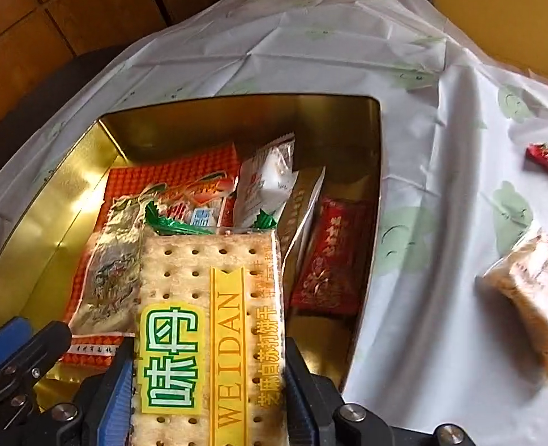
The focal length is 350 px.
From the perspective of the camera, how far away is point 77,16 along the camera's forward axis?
0.740 metres

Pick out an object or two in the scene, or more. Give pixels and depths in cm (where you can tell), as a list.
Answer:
- shallow gold-coloured metal tin (34, 264): 25.5 cm
- yellow band (228, 357)
- clear-wrapped pale cake (543, 298)

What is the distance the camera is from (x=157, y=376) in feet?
0.275

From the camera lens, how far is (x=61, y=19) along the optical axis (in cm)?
70.1

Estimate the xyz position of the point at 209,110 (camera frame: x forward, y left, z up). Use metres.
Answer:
(0.283, 0.052, 0.097)

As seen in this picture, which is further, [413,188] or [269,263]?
[413,188]

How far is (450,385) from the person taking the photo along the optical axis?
156mm

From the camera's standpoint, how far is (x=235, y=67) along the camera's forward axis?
404 mm

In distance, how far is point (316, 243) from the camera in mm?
203

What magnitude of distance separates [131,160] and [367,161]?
23.9 cm

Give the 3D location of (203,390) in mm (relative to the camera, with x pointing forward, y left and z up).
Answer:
(84, 18, -45)

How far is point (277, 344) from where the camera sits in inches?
3.64

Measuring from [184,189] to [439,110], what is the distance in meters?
0.235

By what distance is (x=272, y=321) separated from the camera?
9.5 cm

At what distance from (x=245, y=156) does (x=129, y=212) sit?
11.1 cm

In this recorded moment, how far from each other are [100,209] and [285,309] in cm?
20.0

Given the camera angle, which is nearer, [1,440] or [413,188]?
[1,440]

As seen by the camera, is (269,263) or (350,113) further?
(350,113)
